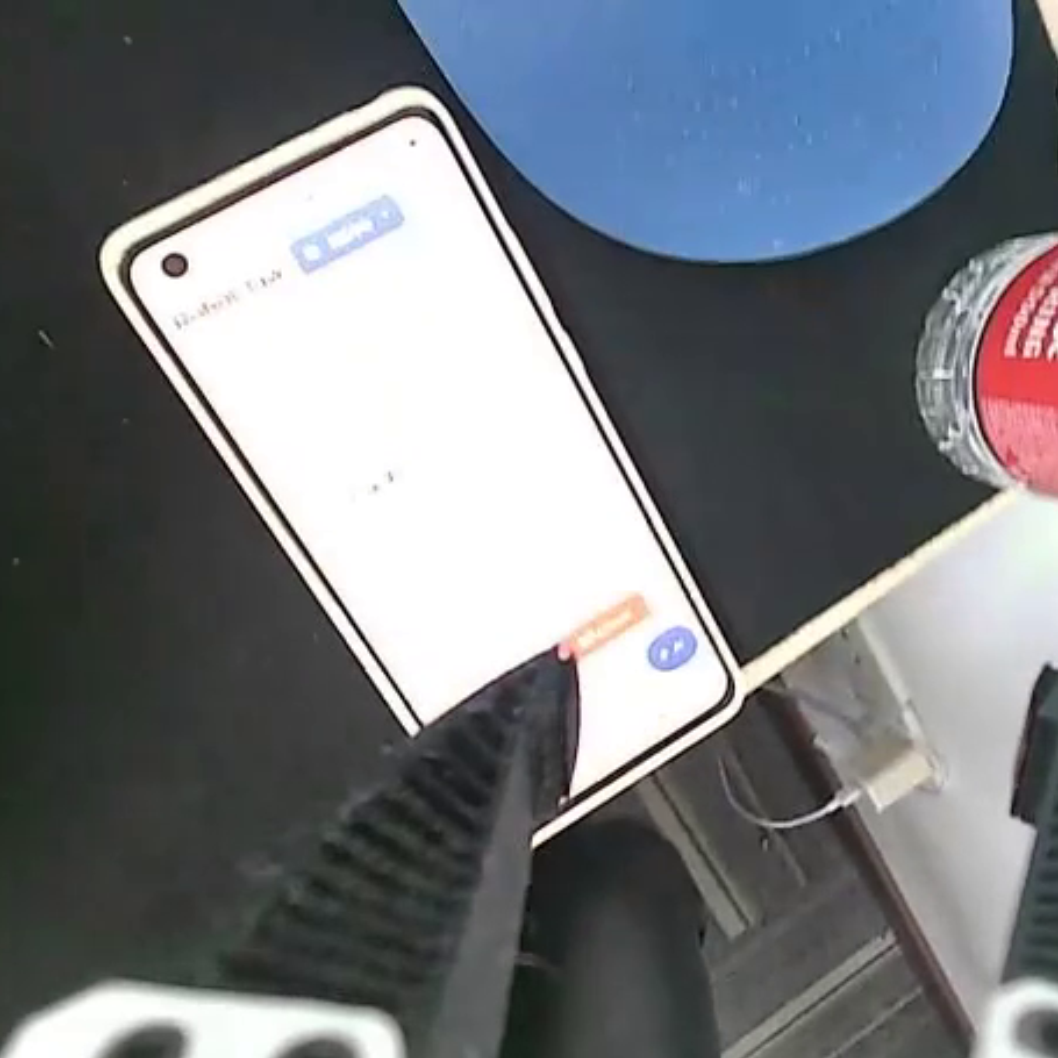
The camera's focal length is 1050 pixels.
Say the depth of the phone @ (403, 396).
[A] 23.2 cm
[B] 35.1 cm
A
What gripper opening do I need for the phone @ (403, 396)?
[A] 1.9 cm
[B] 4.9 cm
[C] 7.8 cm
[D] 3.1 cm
C
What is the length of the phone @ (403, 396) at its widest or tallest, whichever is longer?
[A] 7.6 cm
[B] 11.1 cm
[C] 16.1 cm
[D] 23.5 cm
C
